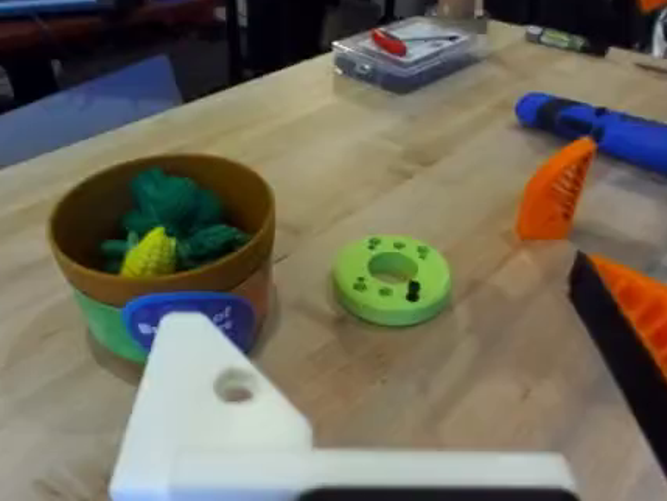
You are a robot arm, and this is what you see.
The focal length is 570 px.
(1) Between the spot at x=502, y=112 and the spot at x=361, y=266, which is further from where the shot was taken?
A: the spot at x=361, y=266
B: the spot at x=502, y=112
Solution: B
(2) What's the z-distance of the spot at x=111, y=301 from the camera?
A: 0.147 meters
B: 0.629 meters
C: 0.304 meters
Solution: C
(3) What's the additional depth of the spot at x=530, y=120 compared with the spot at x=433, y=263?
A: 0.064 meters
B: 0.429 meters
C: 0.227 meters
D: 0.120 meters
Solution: C
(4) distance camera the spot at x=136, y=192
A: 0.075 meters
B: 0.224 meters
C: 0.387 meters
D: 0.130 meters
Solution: C
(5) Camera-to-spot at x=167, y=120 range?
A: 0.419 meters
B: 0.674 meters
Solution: B
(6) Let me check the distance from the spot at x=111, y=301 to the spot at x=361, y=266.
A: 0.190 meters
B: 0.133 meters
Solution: A
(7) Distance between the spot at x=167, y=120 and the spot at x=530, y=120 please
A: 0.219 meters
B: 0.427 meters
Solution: B
